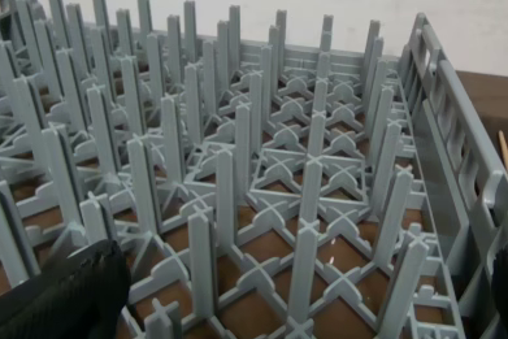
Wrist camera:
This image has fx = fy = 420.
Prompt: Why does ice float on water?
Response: Ice floats because it is less dense than liquid water.

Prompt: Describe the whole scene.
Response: A grey plastic rack with rows of upright pegs and an open lattice base fills most of the view. A brown surface shows through the gaps, and there is a pale area at the top. Dark gripper parts reach in at the lower left and right edges.

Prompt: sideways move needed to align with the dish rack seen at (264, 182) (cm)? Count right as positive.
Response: -3.4

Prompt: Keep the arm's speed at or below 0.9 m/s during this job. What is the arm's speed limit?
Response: The arm's speed limit is 0.9 m/s.

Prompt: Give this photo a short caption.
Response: Close-up of an empty pegged rack

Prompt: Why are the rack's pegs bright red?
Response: They aren't red; they're grey.

